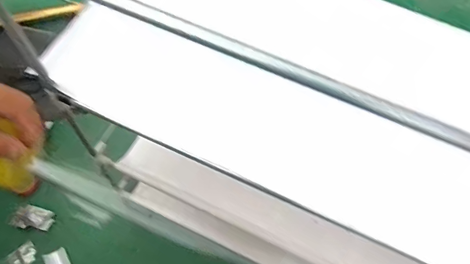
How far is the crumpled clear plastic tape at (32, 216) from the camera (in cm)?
72.1
